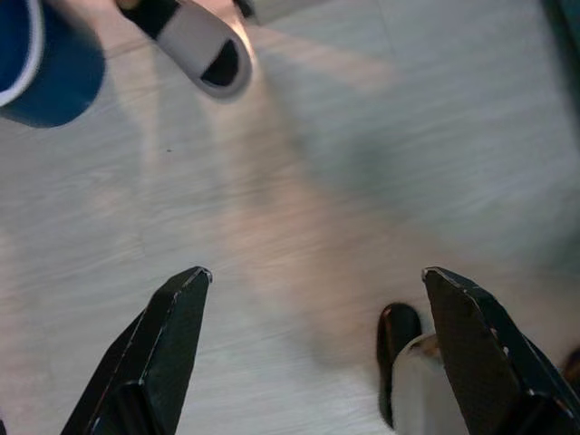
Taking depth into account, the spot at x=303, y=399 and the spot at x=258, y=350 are 4.4 in apart.
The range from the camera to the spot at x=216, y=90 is 25.3 in.
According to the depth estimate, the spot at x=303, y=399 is 24.5 in from the camera.
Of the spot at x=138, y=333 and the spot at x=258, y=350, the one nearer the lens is the spot at x=138, y=333.
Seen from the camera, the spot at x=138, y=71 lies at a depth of 26.6 in.
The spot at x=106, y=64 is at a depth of 26.9 in.
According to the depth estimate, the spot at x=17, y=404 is 27.5 in from the camera.
